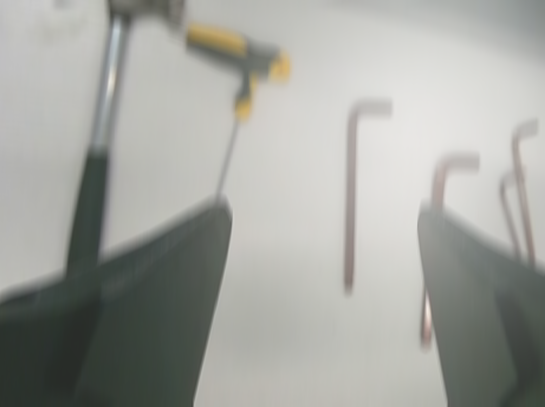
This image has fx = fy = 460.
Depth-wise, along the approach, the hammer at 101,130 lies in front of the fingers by 13 centimetres.
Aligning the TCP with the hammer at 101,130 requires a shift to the left.
